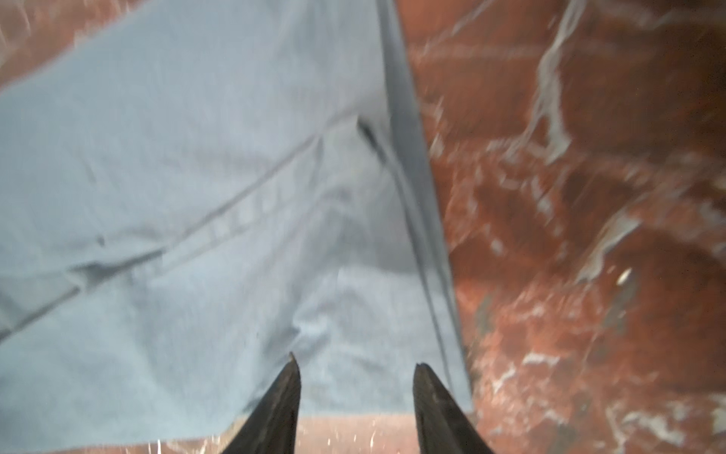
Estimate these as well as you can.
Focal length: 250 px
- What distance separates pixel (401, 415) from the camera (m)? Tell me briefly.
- 0.143 m or so.
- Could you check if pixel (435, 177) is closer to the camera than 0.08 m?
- no
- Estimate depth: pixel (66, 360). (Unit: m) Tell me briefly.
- That's 0.203 m.
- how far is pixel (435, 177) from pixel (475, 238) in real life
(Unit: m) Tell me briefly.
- It comes to 0.033 m.
